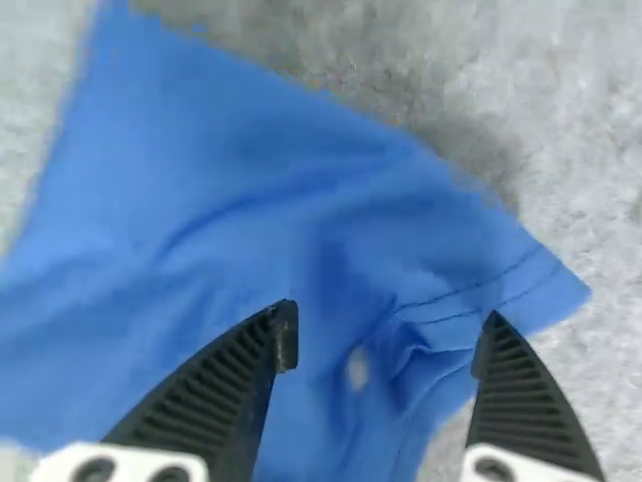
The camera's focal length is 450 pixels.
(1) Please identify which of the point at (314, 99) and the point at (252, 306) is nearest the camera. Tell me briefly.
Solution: The point at (314, 99) sits closer.
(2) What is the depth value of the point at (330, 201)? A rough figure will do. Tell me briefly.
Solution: That's 155 mm.
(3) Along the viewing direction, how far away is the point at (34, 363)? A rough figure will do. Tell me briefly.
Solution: About 185 mm.
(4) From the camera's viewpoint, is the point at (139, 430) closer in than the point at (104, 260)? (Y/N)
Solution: Y
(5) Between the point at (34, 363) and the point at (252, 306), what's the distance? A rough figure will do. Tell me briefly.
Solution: Around 96 mm.
